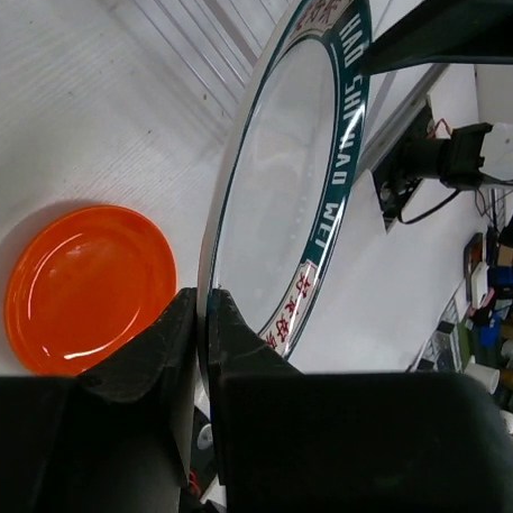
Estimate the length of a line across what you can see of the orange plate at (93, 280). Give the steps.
Actual span ~ 14.4 cm
Opposite edges: (10, 342), (158, 230)
Span in pixels = sqrt((158 - 10)**2 + (342 - 230)**2) = 186 px
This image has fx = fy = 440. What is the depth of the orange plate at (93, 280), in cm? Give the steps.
Depth = focal length * actual span / span in pixels = 440 * 14.4 / 186 = 34.1 cm
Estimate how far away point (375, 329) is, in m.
0.749
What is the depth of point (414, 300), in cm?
84.6
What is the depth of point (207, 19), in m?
0.394
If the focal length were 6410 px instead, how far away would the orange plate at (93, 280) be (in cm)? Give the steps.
Depth = focal length * actual span / span in pixels = 6410 * 14.4 / 186 = 496.3 cm
